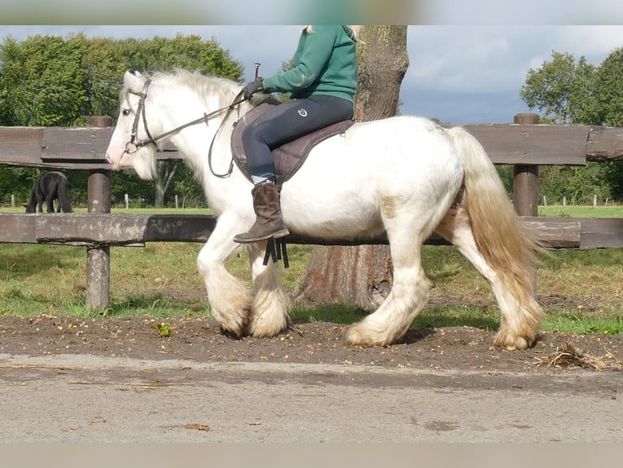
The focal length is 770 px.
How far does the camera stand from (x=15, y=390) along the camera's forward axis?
4.39 metres

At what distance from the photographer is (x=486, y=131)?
24.1 ft

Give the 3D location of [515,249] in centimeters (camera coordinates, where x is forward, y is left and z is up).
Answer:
(618, -164, -13)

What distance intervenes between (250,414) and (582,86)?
7209 cm

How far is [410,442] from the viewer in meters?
3.30

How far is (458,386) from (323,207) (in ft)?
6.24

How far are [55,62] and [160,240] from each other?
54815 mm

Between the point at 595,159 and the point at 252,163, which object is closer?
the point at 252,163

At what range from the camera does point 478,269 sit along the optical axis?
20.9ft

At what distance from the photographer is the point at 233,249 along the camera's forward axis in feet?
20.5

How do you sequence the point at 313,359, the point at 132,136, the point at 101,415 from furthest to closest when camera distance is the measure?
the point at 132,136 → the point at 313,359 → the point at 101,415

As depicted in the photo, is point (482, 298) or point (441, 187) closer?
point (441, 187)

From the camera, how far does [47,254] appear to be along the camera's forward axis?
48.8 feet

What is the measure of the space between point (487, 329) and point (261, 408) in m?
3.39

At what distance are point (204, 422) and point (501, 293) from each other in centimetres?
327

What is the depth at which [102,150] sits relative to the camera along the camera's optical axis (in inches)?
307

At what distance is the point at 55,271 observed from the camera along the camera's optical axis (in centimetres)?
1304

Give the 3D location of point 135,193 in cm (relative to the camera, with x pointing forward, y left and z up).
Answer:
(5959, 1365, 313)

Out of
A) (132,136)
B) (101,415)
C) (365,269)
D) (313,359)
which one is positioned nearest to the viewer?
(101,415)

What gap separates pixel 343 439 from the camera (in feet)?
11.0

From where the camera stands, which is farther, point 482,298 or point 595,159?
point 482,298

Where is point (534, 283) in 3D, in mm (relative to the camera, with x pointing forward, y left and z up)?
(6833, -1985, -438)

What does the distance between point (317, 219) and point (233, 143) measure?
94cm
